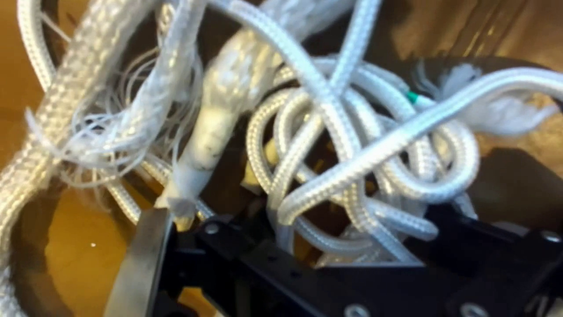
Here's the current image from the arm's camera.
<question>Compute the depth of point (464, 38) in camera coordinates. (in centimetres) Number only.</question>
<answer>11.4</answer>
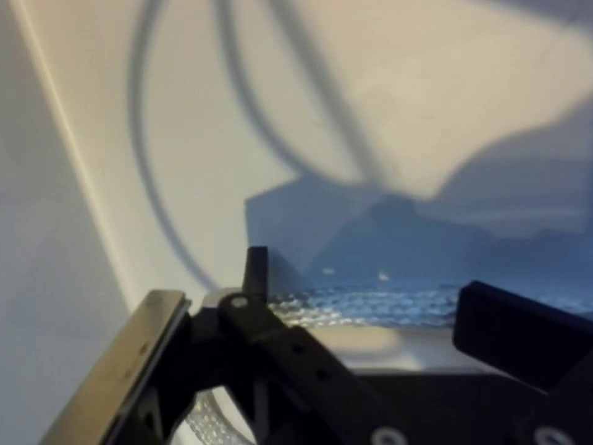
<question>Compute the depth of point (331, 390) in camera coordinates. (in centimetres) Number only.</question>
<answer>8.2</answer>
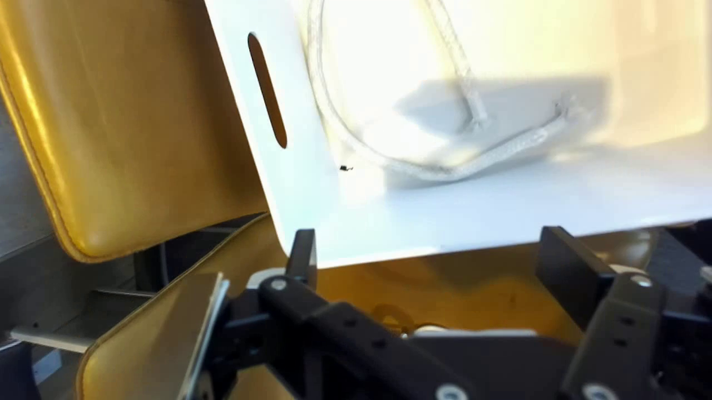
<question>Compute the depth of point (50, 307) in camera coordinates. (in centimetres) Number only.</question>
<answer>126.3</answer>
